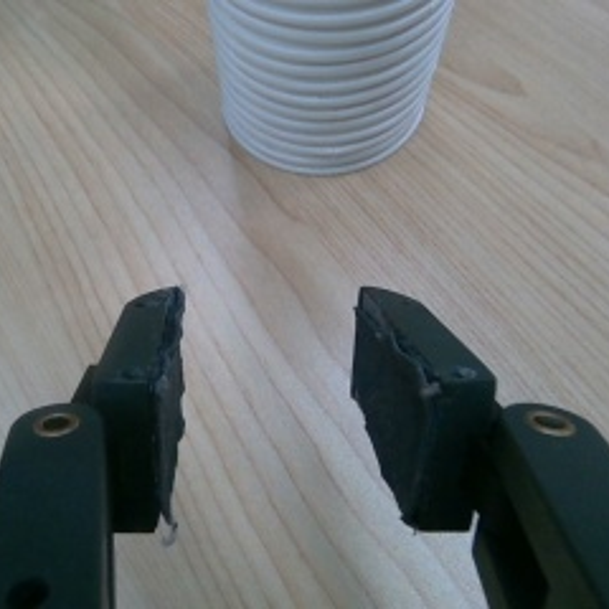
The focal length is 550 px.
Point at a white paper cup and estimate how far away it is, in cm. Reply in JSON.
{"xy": [328, 62], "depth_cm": 14.6}
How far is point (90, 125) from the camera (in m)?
0.210
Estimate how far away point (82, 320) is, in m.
0.175
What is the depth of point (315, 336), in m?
0.164
